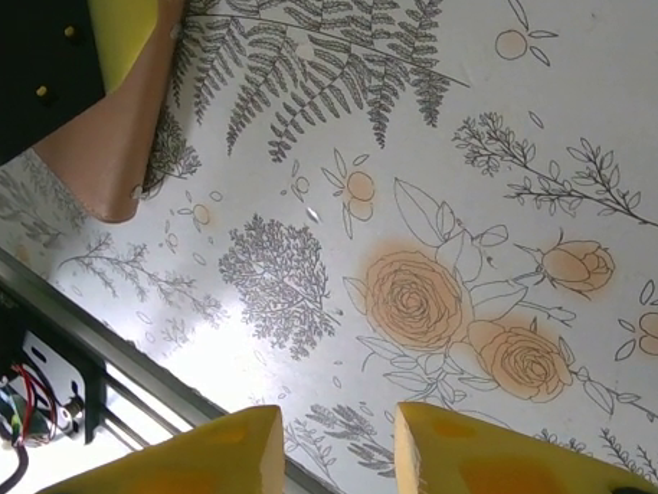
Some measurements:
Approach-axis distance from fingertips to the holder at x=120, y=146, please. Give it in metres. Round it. 0.14 m
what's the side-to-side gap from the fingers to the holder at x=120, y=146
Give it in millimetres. Left 84 mm
